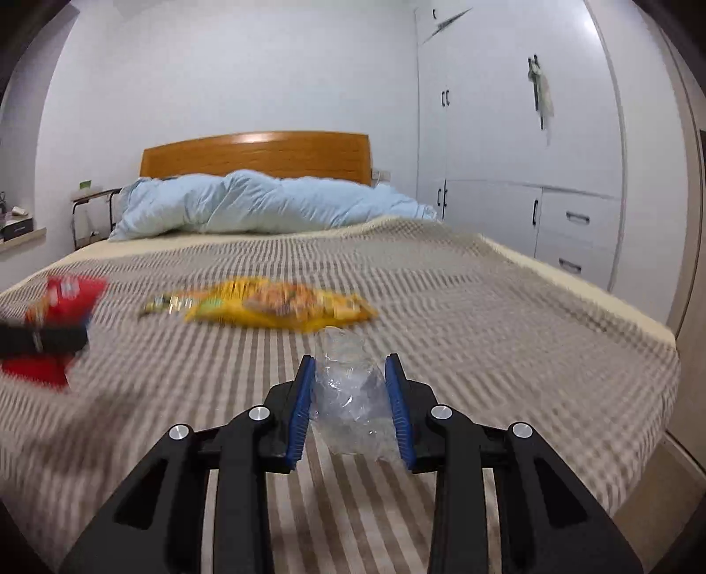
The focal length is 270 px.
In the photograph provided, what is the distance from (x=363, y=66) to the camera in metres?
1.645

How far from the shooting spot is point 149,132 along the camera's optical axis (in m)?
1.387

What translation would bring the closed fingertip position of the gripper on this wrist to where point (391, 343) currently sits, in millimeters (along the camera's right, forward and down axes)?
(40, 139, 14)

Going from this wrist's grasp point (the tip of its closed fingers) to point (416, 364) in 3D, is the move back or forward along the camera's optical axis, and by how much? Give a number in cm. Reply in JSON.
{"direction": "forward", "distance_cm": 10.3}

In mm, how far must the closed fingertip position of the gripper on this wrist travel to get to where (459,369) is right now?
138

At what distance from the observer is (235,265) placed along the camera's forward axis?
497mm

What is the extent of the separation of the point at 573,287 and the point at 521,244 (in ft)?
2.707

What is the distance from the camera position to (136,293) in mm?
350

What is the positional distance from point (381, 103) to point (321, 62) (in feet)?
1.983

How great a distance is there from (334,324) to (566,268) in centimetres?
110.5

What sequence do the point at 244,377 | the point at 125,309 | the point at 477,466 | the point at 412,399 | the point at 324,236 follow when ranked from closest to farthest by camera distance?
the point at 477,466 < the point at 412,399 < the point at 244,377 < the point at 125,309 < the point at 324,236

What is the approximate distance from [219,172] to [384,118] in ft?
4.374

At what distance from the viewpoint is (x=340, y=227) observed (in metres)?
0.839

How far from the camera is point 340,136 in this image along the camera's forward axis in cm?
178.0

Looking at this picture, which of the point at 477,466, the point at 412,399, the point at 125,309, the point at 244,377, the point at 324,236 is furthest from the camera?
the point at 324,236

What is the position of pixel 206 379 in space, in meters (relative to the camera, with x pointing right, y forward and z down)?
(-0.117, 0.191, 0.070)

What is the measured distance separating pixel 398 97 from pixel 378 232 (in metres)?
1.776

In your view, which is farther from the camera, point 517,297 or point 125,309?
point 517,297

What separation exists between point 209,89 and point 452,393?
234.1 cm

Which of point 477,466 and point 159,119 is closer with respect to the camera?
point 477,466

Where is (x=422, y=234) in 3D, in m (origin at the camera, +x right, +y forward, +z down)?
(0.206, 0.756, -0.170)

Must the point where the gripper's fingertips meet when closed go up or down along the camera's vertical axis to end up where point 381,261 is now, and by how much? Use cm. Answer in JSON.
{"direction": "up", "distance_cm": 9.9}

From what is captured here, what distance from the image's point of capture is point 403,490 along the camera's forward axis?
4.57 inches

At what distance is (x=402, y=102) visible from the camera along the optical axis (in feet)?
5.978

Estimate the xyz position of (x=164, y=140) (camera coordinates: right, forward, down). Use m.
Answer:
(-1.415, 1.458, -1.161)

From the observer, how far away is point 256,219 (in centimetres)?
82.2

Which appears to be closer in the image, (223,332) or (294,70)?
(223,332)
